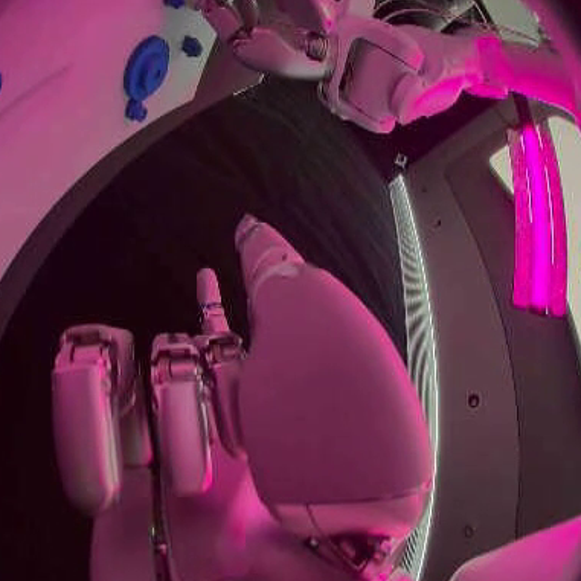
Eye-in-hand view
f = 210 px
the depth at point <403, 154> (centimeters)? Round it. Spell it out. two hundred twenty-two centimetres
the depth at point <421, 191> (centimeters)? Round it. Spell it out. one hundred ninety-five centimetres
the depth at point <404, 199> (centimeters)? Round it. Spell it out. two hundred thirteen centimetres
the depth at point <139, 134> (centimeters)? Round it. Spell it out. twenty-two centimetres
